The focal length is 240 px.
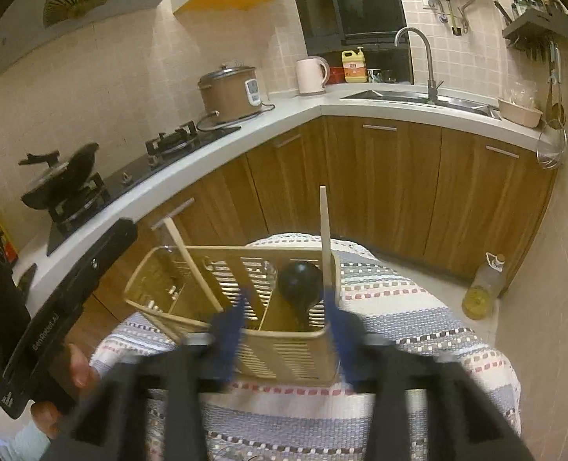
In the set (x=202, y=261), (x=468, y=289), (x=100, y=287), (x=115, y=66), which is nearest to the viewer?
(x=202, y=261)

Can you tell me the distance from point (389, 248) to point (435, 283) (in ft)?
1.035

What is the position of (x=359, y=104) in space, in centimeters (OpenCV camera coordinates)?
(29.7, -50.3, 83.4)

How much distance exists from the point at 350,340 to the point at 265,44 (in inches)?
64.73

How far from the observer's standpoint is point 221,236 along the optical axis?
74.7cm

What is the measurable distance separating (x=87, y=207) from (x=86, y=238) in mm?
223

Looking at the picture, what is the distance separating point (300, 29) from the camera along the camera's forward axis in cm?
120.2

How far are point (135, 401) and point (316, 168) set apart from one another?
1.084 meters

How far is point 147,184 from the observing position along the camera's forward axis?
53.9cm

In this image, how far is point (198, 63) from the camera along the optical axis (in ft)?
3.285

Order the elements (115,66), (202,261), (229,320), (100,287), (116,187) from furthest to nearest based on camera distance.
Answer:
(115,66) > (116,187) > (100,287) > (202,261) > (229,320)

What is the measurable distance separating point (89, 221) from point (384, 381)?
656 mm

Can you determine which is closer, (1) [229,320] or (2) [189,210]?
(1) [229,320]

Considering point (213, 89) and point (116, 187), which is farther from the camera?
point (213, 89)

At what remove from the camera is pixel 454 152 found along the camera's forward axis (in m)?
0.694

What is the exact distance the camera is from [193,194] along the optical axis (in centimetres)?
62.5

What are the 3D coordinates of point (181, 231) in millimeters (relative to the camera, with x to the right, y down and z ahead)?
(-283, 2, 627)

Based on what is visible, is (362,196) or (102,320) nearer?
(102,320)

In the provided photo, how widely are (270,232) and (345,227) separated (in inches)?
21.05

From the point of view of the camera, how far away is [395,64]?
1066 millimetres

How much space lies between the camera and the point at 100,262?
115 mm

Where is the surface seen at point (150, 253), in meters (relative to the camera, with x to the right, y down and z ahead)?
(-0.139, 0.023, 0.223)

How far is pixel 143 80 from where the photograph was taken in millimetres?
825
